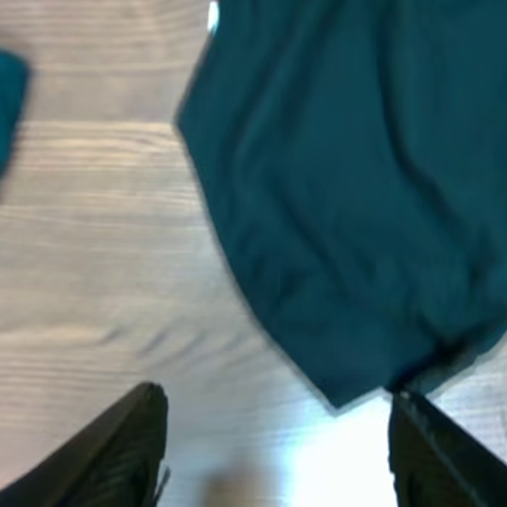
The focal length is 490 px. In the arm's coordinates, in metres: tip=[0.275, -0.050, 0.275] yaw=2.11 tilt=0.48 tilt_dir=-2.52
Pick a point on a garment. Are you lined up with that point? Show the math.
Garment: pixel (471, 134)
Going straight down, the gripper lands at: (296, 292)
Offset right in the image ≈ 0.129 m
Offset up in the image ≈ 0.118 m
Image right, in the arm's axes = (cos(yaw), sin(yaw)) = (cos(2.11), sin(2.11)) = (-0.513, 0.858)
Image up, in the arm's axes = (-sin(yaw), cos(yaw)) = (-0.858, -0.513)
Move = offset right × image right + offset up × image up = 0.129 × (-0.513, 0.858) + 0.118 × (-0.858, -0.513) = (-0.167, 0.050) m
Goal = tip + move = (0.275, -0.050) + (-0.167, 0.050) = (0.108, 0.000) m
Length of the move = √((-0.167)² + 0.050²) = 0.174 m
Lined up (within 0.02 m)? 0.174 ≥ 0.02, so no
